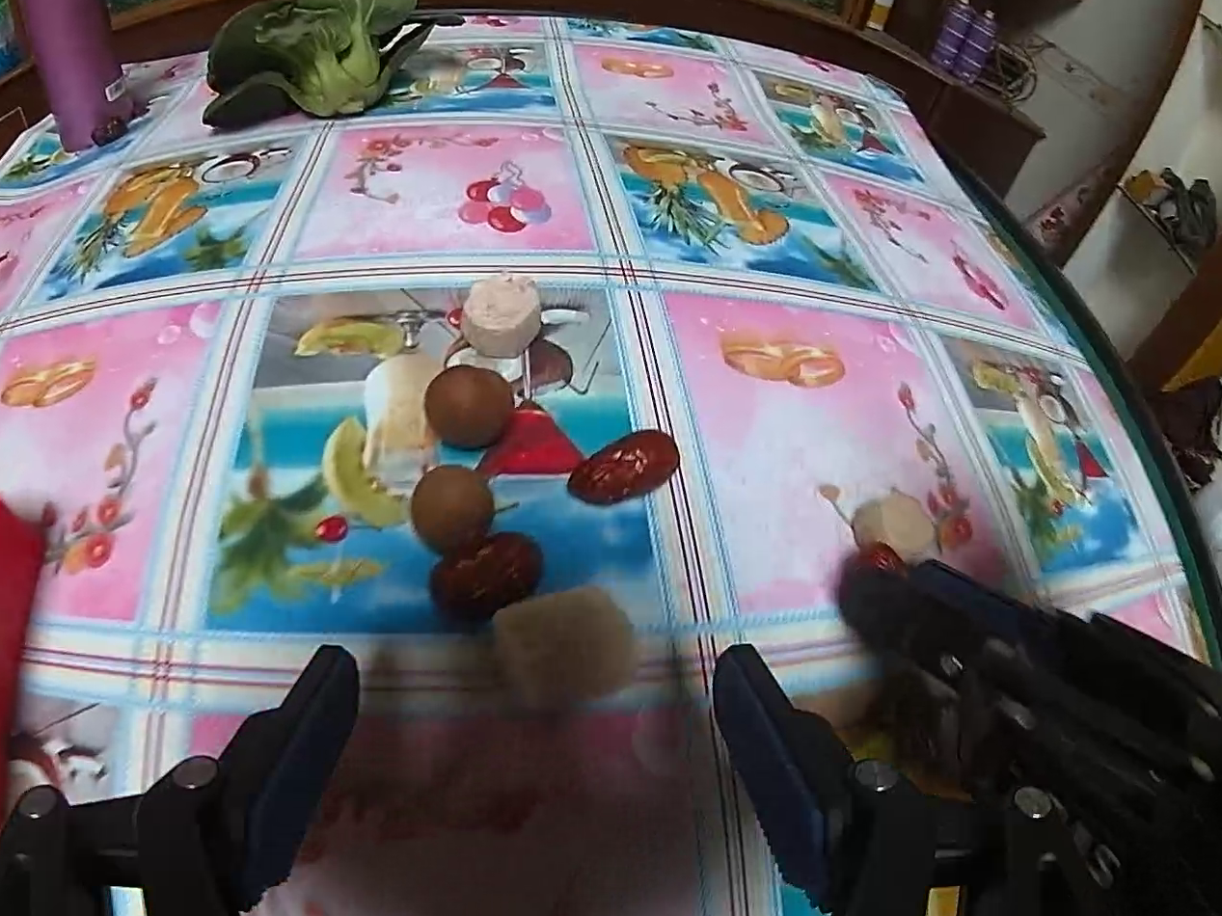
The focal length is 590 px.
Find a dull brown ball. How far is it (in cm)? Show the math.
Pixel: (467, 400)
Endpoints: (424, 407), (513, 407)
Apparent span = 513 - 424 = 89 px
Actual span ≈ 2.3 cm
Distance = focal length · actual span / apparent span = 590 · 2.3 / 89 = 15.2 cm
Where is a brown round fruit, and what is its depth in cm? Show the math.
Pixel: (472, 583)
Endpoints: (435, 603), (540, 550)
Apparent span = √((540 - 435)² + (603 - 550)²) = 118 px
Actual span ≈ 2.7 cm
Distance = focal length · actual span / apparent span = 590 · 2.7 / 118 = 13.5 cm
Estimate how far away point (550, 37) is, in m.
0.341
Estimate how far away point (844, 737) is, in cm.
13.2
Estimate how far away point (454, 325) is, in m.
0.190
